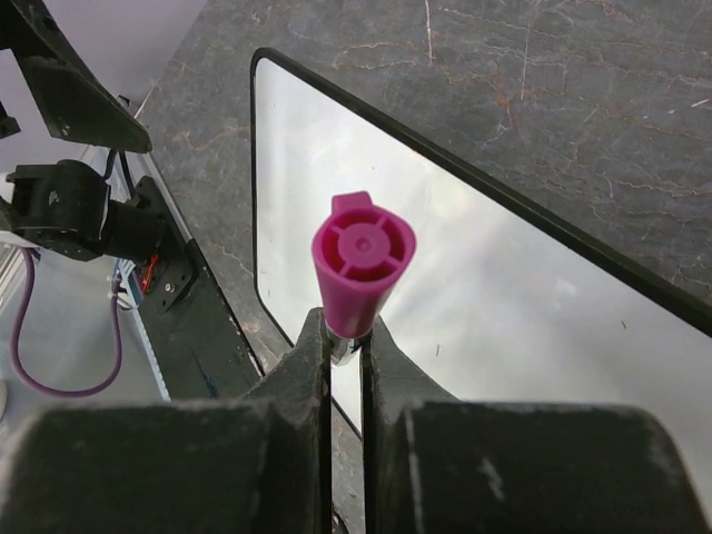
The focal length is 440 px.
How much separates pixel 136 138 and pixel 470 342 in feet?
0.71

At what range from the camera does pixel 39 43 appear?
23.2 centimetres

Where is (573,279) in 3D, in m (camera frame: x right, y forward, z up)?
(0.069, 0.136, -0.004)

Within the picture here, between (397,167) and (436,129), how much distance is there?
0.17 metres

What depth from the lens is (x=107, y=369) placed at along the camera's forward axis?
1.765 feet

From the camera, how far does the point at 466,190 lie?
159 mm

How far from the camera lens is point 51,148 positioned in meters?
0.68

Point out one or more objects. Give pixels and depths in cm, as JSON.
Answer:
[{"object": "slim white marker", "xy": [362, 257], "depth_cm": 6.9}]

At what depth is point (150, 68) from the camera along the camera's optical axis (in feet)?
2.22

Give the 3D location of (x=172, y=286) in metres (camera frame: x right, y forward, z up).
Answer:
(-0.201, 0.482, -0.021)

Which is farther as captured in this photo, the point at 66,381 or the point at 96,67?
the point at 96,67

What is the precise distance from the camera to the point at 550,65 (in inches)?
11.82

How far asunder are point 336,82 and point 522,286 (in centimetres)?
32.9

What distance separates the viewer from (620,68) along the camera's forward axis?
0.899ft

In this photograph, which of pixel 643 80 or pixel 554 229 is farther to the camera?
pixel 643 80

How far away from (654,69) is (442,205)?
19.9 cm

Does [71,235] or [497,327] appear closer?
[497,327]

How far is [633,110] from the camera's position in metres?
0.27
